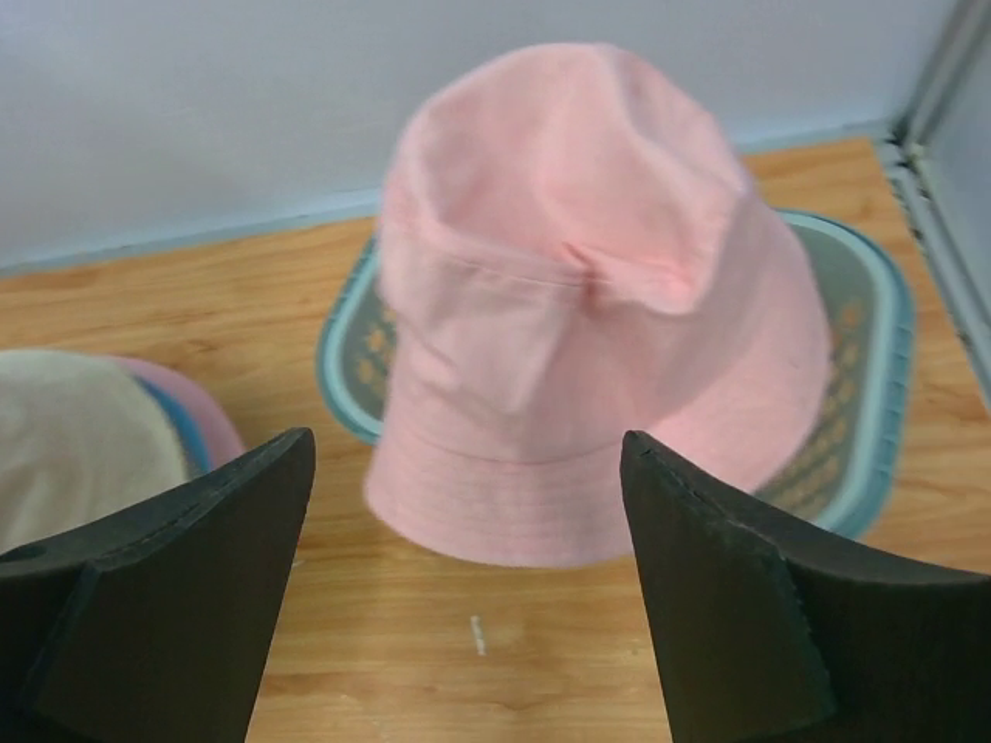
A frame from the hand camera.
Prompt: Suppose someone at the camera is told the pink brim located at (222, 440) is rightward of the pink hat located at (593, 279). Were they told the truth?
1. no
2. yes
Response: 1. no

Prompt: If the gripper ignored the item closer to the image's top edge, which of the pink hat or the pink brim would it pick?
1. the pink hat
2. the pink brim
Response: 2. the pink brim

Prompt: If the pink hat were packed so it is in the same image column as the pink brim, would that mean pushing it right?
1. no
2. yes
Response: 1. no

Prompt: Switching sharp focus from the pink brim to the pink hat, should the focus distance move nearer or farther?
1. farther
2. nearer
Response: 2. nearer

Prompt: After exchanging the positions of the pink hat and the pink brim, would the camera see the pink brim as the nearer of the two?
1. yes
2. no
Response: 1. yes

